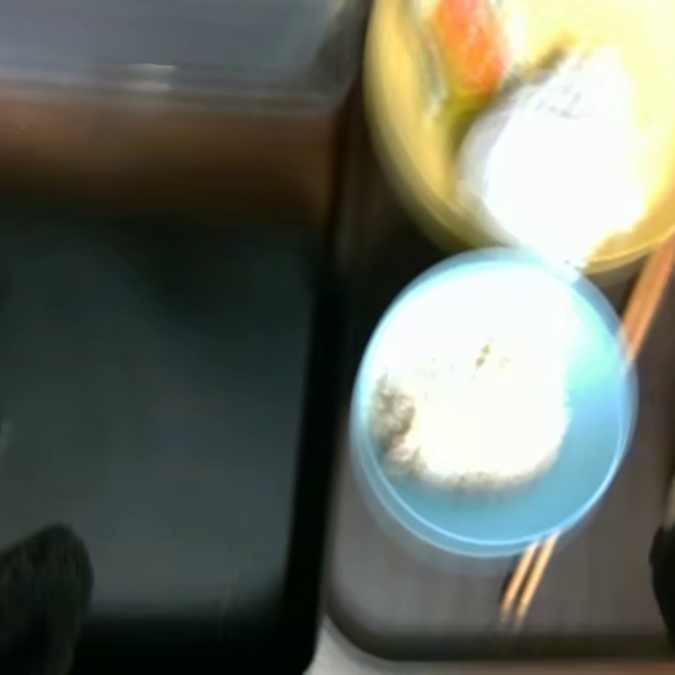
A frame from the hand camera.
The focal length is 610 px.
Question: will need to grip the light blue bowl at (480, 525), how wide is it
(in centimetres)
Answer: 12.3 centimetres.

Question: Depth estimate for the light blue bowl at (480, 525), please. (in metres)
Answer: 0.278 metres.

